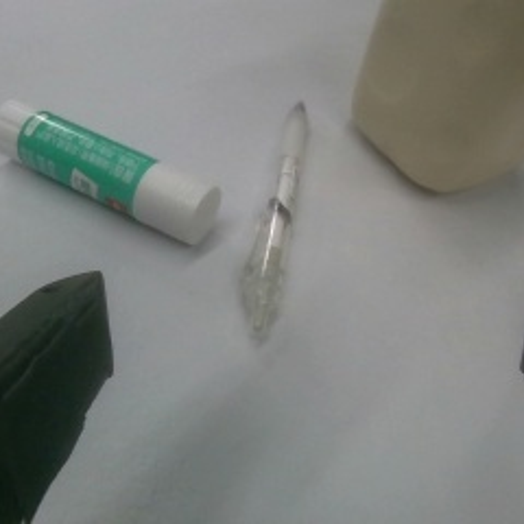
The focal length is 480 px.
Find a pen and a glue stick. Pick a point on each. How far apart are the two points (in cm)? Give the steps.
Pen: at (263, 278), depth ≈ 17.9 cm
Glue stick: at (88, 162), depth ≈ 18.4 cm
Offset across the image ≈ 8.1 cm
Depth offset = 18.4 − 17.9 = 0.5 cm
Straight-line distance = √(offset across the image² + depth offset²) = √(8.1² + 0.5²) = 8.1 cm
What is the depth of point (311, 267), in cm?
19.7
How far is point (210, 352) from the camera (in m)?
0.165
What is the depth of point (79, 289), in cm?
8.2
